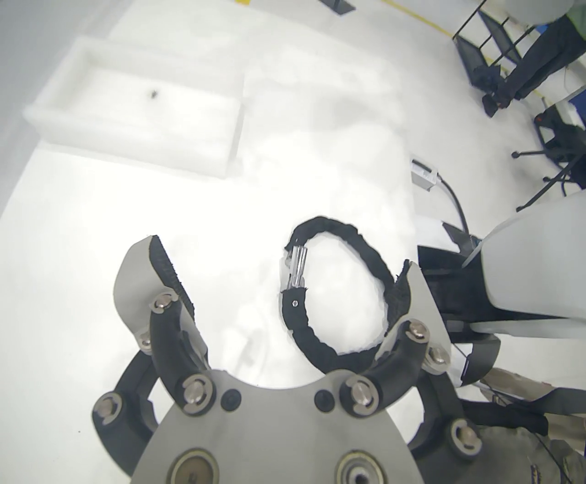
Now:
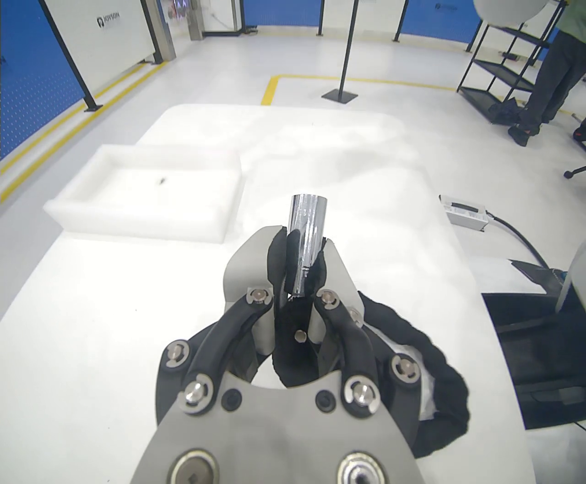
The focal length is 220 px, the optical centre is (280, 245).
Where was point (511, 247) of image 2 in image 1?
[446, 210]
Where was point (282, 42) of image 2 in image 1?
out of view
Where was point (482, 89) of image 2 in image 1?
[475, 45]
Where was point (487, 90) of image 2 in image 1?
[479, 48]
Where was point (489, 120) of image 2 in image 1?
[470, 81]
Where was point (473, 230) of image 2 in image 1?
[421, 189]
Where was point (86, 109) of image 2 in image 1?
out of view
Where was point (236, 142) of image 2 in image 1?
[232, 57]
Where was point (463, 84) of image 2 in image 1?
[460, 33]
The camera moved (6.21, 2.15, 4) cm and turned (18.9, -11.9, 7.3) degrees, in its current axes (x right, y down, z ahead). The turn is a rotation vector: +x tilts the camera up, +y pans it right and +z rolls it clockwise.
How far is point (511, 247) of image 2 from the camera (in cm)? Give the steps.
Match in image 1: (446, 210)
Lens distortion: too large to triangulate
Estimated depth: about 106.6 cm
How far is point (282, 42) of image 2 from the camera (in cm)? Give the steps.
Match in image 1: out of view, so can't triangulate
Estimated depth: about 347.1 cm
